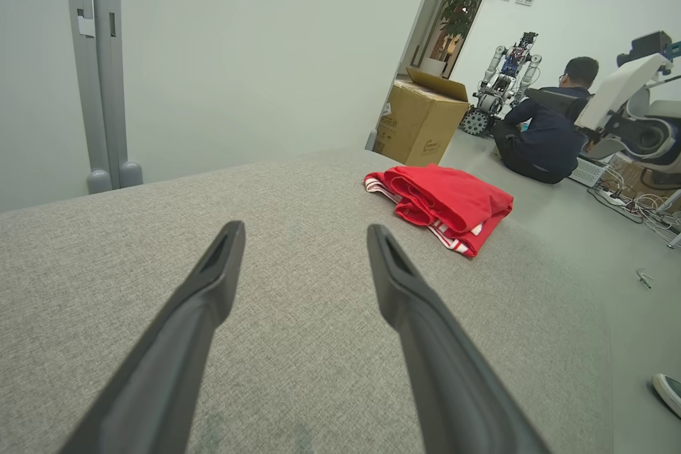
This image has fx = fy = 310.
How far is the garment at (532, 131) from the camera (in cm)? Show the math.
True size: about 44.1 cm
Edge pixels: (504, 117), (577, 155)
Size in pixels = sqrt((577 - 504)^2 + (155 - 117)^2) = 82 px
Depth = focal length * true size / size in pixels = 310 * 44.1 / 82 = 166.7 cm
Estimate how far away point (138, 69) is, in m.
0.477
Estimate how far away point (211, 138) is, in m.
0.640
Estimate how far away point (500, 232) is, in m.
0.406
